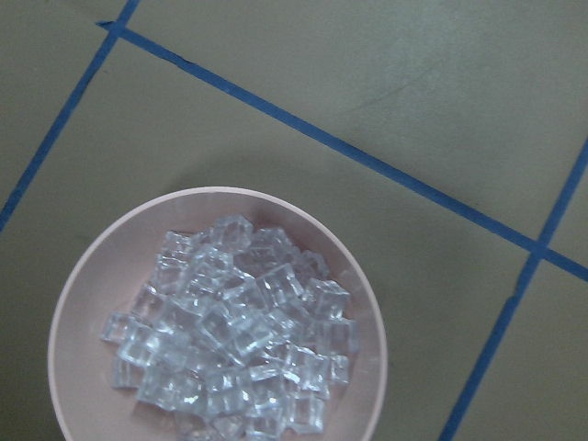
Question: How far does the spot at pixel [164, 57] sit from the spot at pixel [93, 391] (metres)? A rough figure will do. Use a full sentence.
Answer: The vector from the spot at pixel [93, 391] to the spot at pixel [164, 57] has a length of 0.27m.

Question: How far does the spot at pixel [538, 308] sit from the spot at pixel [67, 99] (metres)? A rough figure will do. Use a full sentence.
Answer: The vector from the spot at pixel [67, 99] to the spot at pixel [538, 308] has a length of 0.44m.

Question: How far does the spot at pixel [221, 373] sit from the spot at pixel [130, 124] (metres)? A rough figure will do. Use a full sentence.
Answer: The vector from the spot at pixel [130, 124] to the spot at pixel [221, 373] has a length of 0.22m.

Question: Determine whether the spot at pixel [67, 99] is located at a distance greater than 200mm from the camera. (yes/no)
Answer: yes

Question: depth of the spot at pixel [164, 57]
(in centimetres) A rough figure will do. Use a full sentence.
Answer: The spot at pixel [164, 57] lies at roughly 37cm from the camera.

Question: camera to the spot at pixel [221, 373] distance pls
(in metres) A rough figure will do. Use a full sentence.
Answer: The distance from the camera to the spot at pixel [221, 373] is 0.29m.

